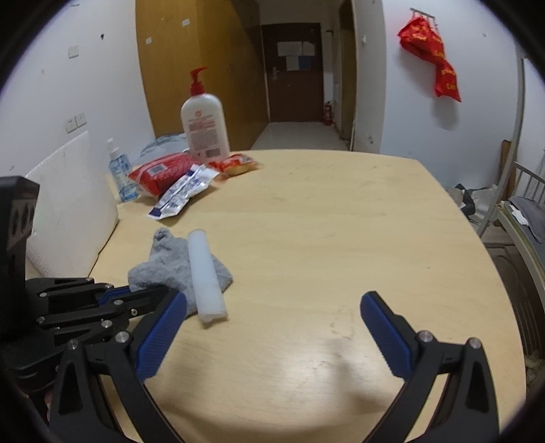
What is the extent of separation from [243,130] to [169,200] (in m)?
2.264

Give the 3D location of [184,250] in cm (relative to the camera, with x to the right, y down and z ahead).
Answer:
(-9.1, 1.9, 19.9)

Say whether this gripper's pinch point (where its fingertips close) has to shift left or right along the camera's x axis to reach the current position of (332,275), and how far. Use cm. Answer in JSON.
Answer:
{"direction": "right", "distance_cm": 5.3}

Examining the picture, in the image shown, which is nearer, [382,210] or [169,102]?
[382,210]

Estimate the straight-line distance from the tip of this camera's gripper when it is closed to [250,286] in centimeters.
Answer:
5.8

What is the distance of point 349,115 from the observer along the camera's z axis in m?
2.359

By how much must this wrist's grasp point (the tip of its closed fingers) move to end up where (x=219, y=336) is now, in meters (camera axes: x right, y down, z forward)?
(-0.044, 0.046, 0.017)

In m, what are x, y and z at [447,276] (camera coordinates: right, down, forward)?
(0.184, 0.047, 0.159)

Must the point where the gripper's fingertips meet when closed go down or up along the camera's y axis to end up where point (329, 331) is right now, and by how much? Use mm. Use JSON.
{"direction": "down", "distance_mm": 39}

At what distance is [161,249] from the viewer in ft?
0.637

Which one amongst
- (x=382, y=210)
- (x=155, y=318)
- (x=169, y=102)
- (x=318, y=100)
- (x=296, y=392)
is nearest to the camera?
(x=155, y=318)

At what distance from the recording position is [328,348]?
0.437 ft

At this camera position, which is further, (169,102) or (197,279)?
(169,102)

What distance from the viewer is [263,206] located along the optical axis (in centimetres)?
27.0

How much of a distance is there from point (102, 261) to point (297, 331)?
268 millimetres

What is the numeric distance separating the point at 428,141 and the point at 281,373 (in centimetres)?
170.5

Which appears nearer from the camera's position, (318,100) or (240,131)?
(240,131)

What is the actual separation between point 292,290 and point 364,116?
1.916 meters

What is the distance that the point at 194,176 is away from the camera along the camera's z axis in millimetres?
301

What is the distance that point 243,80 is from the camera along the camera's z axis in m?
2.006

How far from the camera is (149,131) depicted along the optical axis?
142.2cm

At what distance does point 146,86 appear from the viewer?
1188 mm

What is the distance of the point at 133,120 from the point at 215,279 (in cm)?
175.0

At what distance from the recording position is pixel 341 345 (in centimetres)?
13.3

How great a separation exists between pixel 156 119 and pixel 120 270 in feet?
5.881

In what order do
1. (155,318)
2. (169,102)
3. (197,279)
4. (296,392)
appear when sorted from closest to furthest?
(155,318), (296,392), (197,279), (169,102)

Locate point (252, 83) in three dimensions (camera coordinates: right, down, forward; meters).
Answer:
(-0.289, -2.065, 2.366)
